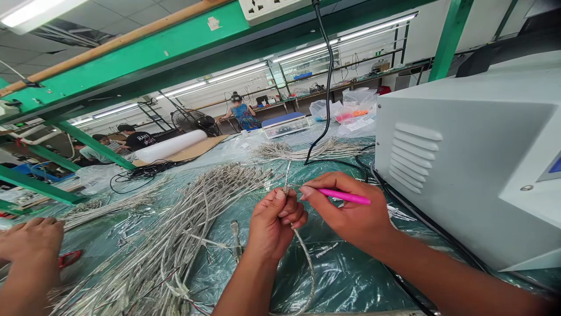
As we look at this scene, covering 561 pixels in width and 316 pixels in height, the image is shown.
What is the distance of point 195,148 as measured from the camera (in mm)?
1120

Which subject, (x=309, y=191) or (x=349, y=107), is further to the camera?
(x=349, y=107)

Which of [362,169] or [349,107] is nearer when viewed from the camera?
[362,169]

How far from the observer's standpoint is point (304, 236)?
266mm

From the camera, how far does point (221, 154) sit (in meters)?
0.859

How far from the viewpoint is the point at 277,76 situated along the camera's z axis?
2941 millimetres

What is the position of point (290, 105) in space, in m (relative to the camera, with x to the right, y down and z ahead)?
(0.180, -1.770, 3.421)

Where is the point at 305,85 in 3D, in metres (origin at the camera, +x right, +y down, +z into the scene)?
(0.483, -2.105, 2.972)

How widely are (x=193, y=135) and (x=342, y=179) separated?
1459 mm

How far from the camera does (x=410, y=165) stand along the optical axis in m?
0.223

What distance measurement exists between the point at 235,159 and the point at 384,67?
4063mm

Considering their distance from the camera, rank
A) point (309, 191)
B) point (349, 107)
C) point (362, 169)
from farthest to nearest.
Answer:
point (349, 107) > point (362, 169) > point (309, 191)

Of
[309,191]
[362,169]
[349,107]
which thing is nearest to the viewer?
[309,191]

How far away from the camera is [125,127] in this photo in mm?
2775

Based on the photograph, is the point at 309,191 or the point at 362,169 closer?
the point at 309,191

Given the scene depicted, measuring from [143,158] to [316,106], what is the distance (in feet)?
4.262

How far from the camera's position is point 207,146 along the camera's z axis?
3.682 ft

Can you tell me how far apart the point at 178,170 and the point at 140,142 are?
350.7 centimetres

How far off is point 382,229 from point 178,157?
1194mm

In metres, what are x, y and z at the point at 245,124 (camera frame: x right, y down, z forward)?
(-0.704, -0.886, 2.626)

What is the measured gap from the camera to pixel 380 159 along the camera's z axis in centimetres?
31.2

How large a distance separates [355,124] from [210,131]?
1.488 m

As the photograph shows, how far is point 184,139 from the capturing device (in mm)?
1202
